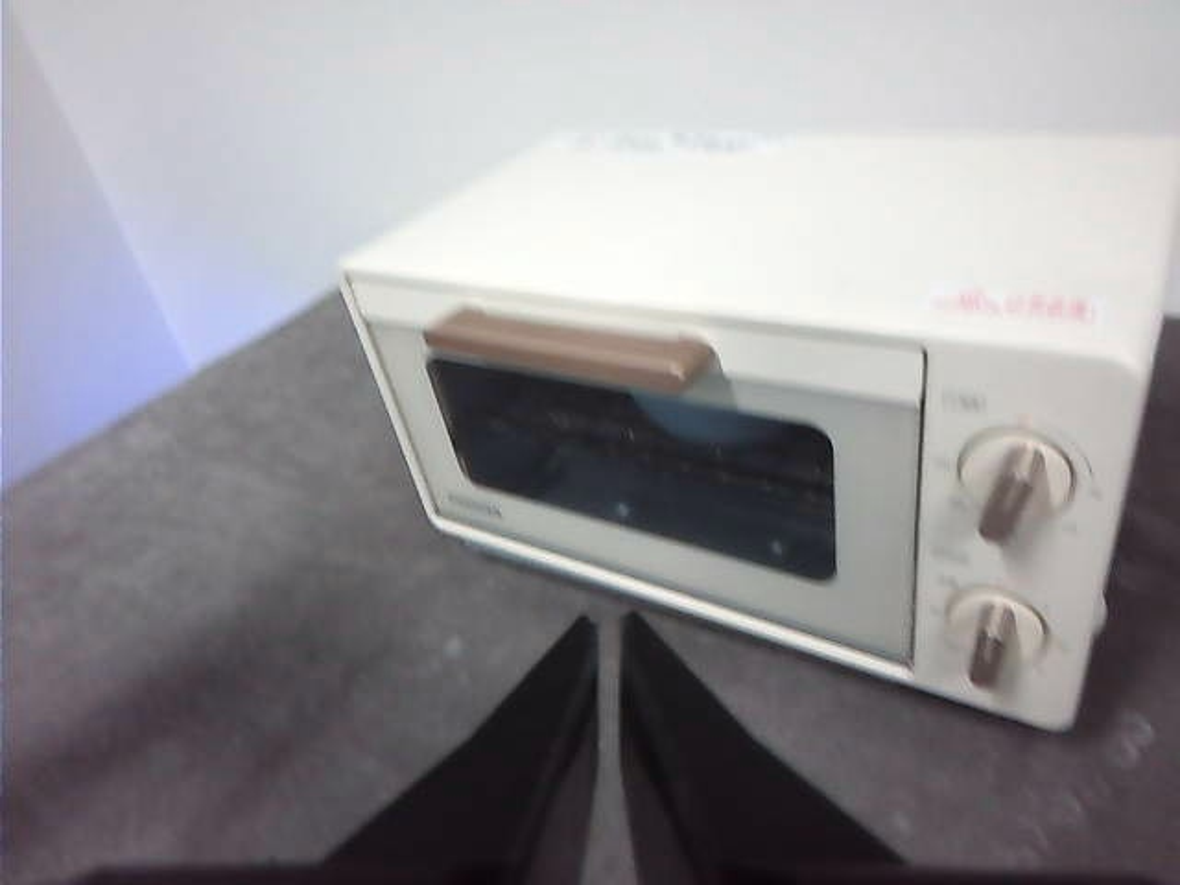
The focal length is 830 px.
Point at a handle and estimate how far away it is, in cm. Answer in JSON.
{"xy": [592, 354], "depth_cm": 33.6}
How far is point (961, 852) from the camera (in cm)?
34.0
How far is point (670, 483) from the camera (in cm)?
41.4
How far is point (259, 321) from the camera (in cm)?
111.8
